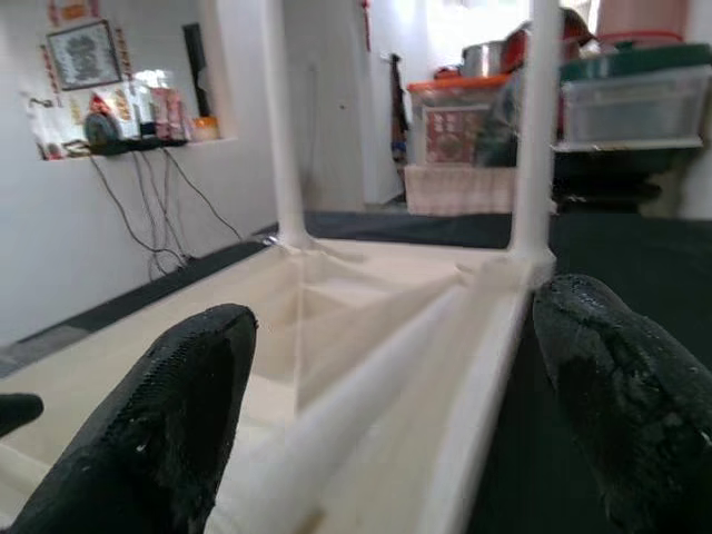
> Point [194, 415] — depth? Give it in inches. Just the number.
2.8
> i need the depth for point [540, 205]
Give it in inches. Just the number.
19.6
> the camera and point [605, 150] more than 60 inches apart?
No
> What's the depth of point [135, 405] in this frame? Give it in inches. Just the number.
2.5
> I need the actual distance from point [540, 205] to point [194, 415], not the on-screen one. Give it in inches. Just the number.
19.3
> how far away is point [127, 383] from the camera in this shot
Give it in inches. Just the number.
2.7
